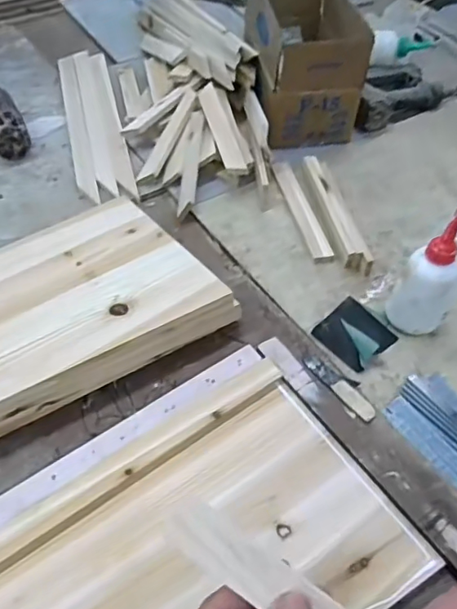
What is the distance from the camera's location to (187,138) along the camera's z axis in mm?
768

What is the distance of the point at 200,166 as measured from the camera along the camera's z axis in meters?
0.736

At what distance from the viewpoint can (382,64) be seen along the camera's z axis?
0.961m

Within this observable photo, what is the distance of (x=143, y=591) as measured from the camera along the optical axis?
0.384 metres

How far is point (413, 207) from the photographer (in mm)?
737

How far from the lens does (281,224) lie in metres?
0.714

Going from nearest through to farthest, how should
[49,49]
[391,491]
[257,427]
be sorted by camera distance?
[391,491]
[257,427]
[49,49]

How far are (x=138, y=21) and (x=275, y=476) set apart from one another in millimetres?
943

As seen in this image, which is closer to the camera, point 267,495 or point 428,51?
point 267,495

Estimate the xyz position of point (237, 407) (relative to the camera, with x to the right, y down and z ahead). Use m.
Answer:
(0.009, 0.102, 0.495)

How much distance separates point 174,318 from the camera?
0.524m

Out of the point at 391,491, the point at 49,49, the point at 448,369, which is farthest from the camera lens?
the point at 49,49

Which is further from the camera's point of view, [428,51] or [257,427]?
[428,51]

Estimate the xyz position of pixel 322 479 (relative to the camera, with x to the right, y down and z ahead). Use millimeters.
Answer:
(87, 161, 454)

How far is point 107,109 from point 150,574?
2.330ft

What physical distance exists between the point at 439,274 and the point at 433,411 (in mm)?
140

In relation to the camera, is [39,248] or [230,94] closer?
[39,248]

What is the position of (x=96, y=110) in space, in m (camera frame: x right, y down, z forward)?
(-0.210, -0.306, 0.846)

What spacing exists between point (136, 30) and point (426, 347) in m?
0.826

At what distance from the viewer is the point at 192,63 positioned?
857mm

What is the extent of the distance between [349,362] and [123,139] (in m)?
0.495

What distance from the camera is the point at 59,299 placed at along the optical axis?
543mm

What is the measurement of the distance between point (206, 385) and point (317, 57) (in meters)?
0.505
